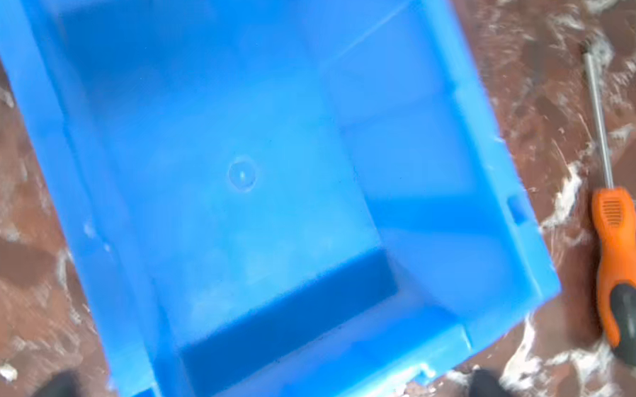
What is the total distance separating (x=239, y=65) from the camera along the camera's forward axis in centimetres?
26.3

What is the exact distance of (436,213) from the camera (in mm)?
227

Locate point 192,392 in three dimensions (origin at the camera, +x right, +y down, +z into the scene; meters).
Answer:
(-0.065, 0.091, 0.254)

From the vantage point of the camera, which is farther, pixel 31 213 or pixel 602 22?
pixel 602 22

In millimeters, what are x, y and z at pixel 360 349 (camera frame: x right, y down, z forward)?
(19, 68, 253)

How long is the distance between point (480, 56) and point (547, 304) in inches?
6.08

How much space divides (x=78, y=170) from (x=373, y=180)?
0.166m

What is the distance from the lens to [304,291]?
274 millimetres

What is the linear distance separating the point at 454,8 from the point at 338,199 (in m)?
0.144

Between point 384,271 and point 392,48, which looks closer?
point 392,48

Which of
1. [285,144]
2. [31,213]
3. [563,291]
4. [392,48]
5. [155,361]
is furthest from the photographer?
[563,291]

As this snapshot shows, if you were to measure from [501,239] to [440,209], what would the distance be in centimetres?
3.4

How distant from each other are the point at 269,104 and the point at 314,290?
10.1 centimetres

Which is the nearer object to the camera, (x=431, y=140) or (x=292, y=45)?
(x=431, y=140)

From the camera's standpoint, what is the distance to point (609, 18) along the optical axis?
0.353 m

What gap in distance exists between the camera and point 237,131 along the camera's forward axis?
26.2cm

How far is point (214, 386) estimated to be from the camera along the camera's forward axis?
0.846 ft

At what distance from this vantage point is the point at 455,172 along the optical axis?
0.202m

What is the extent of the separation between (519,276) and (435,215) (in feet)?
0.151

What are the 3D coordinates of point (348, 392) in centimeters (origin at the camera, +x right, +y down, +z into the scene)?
(1.2, 7.8, 22.4)

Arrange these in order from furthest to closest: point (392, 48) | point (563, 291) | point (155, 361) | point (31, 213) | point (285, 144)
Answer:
point (563, 291), point (285, 144), point (31, 213), point (392, 48), point (155, 361)

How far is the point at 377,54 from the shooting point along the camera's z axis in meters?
0.216

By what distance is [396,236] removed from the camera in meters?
0.272
